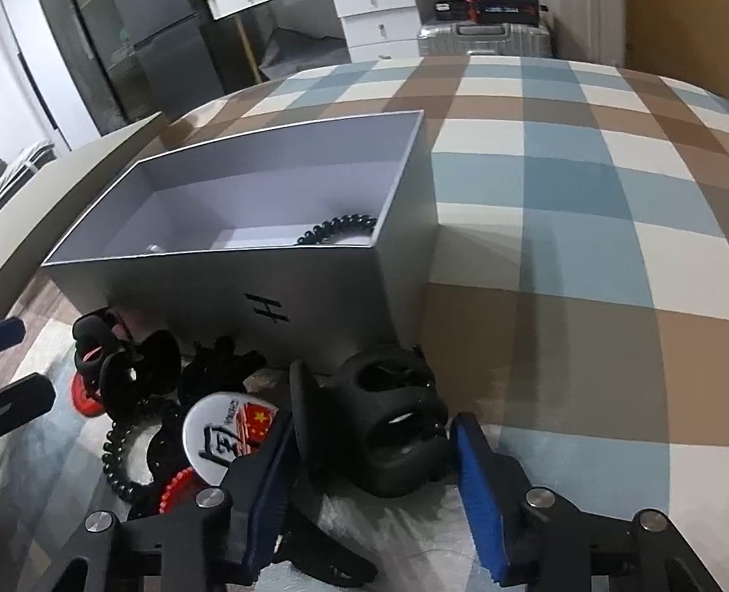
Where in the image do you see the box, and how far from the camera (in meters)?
(239, 285), 0.120 meters

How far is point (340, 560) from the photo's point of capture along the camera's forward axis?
95mm

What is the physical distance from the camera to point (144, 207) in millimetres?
222

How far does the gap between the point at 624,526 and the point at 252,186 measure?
0.733ft

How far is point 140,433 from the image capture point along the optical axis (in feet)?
0.495

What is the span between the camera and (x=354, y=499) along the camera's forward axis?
0.384ft

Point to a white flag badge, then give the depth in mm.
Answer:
[232, 432], 119 mm

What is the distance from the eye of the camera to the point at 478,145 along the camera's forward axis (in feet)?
0.842

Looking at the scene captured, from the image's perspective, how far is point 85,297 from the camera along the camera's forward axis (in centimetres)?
16.3

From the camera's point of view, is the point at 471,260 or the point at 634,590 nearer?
the point at 634,590

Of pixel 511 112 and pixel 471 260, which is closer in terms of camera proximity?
pixel 471 260

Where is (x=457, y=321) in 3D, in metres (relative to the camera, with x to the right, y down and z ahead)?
(0.038, 0.010, 0.158)

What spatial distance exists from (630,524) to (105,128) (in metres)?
3.163

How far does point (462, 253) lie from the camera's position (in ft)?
0.606

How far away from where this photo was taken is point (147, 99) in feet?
6.548

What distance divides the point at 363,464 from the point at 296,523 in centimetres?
3.1

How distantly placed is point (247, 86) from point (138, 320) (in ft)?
7.034

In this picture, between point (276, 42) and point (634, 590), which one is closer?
point (634, 590)

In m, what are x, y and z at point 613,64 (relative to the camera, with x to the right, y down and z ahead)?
(0.954, -0.928, 1.112)
